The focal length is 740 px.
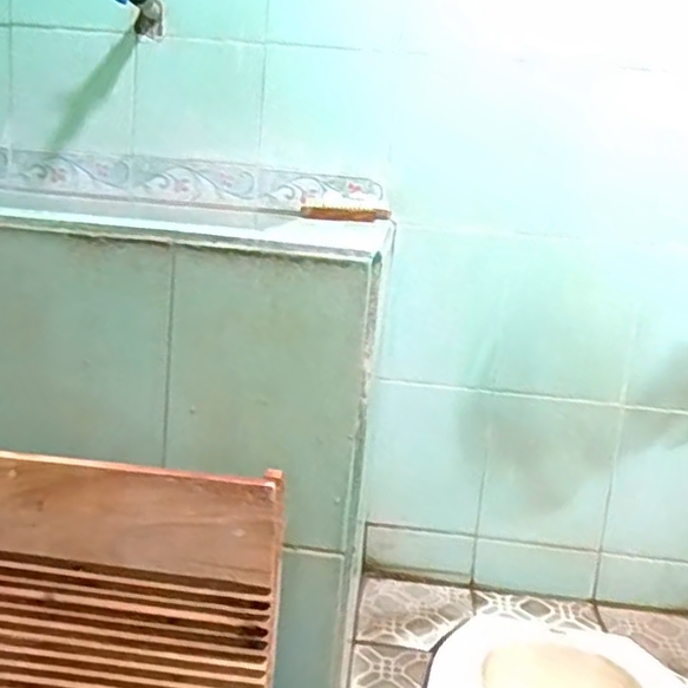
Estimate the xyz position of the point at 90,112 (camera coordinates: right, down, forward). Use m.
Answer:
(-0.407, -0.371, 1.186)

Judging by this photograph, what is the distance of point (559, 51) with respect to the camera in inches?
45.55

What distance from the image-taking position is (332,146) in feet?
3.863

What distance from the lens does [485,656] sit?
3.639 ft

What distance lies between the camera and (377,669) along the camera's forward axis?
3.461 feet

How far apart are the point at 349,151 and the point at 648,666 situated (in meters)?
0.904

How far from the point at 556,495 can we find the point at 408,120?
0.663m

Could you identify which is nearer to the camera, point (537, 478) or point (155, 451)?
point (155, 451)

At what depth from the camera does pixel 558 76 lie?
3.788ft

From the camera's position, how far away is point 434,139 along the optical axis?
1.160 m

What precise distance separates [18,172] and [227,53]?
409 millimetres

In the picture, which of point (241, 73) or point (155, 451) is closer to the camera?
point (155, 451)

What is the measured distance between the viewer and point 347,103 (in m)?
1.167

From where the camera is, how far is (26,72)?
1.214 meters

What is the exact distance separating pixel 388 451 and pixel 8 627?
2.335 feet

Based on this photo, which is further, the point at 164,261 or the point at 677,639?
the point at 677,639

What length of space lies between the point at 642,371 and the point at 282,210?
2.081ft

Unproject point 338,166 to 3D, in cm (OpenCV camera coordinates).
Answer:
(-0.9, -28.3, 118.1)

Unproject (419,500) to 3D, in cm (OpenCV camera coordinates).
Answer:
(12.8, 26.5, 125.9)

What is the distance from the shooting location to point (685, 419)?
3.908 feet

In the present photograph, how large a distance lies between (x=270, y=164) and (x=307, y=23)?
0.741 feet
